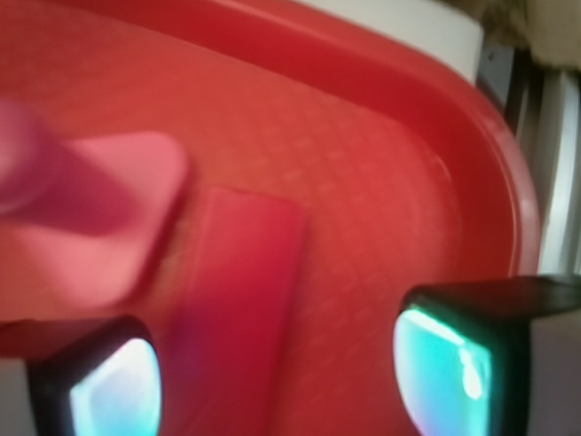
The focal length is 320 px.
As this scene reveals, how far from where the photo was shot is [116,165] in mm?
86

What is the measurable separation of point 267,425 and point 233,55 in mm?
114

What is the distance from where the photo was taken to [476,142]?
0.103m

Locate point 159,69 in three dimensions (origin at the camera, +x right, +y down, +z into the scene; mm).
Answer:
(-41, -47, 99)

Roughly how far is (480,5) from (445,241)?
102mm

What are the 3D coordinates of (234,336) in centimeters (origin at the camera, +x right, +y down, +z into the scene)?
(-1.5, 3.2, 8.5)

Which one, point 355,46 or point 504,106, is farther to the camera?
point 504,106

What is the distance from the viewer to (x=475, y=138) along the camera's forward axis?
103 millimetres

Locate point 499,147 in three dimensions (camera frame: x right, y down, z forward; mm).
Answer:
(66, -23, 100)

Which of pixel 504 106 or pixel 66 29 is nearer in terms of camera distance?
pixel 66 29

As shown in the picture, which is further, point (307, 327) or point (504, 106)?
point (504, 106)

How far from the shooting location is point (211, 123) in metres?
0.100

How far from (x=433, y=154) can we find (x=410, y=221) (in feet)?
0.086

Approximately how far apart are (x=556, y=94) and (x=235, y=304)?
5.56 inches

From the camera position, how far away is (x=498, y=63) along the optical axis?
0.128 metres

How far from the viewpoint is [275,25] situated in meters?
0.094

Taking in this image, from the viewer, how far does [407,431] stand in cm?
9.8

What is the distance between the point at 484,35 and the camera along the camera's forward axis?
0.130 metres

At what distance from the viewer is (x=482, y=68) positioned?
0.128m

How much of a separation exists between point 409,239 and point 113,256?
90mm

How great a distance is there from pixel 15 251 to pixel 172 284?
4.6 cm
